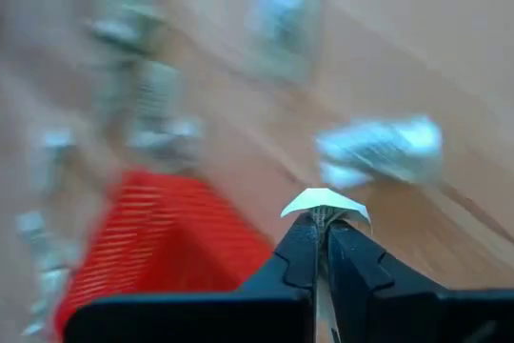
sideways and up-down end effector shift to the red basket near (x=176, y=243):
97 mm to the left and 72 mm down
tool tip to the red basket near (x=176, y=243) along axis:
98 mm
